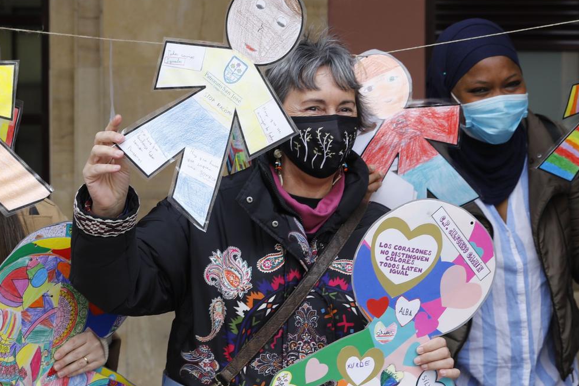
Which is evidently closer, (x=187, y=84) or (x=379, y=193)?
(x=187, y=84)

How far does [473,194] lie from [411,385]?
570mm

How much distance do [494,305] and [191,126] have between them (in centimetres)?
98

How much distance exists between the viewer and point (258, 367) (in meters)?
2.22

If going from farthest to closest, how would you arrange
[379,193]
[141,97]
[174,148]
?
1. [141,97]
2. [379,193]
3. [174,148]

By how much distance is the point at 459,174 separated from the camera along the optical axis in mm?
2644

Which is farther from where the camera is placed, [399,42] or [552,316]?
[399,42]

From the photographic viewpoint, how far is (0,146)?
84.9 inches

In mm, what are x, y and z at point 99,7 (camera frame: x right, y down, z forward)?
(-908, -885, 5088)

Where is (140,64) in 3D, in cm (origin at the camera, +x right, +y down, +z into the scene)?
(-69, -60, 493)

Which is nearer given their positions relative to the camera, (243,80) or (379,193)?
(243,80)

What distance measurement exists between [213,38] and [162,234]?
2.80 meters

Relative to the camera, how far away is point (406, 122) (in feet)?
8.79

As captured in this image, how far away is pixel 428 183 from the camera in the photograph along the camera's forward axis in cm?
263

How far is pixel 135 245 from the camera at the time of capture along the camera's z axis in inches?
85.1

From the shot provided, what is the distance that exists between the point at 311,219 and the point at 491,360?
2.24 feet

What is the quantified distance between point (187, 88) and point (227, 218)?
295 millimetres

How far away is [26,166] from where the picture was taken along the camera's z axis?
2163 millimetres

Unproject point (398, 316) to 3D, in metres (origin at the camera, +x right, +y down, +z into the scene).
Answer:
(0.23, 0.26, 2.26)

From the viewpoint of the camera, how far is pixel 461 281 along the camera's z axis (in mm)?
2317

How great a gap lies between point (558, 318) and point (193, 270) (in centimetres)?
98

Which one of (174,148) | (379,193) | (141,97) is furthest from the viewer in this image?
(141,97)

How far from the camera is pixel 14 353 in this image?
7.73ft
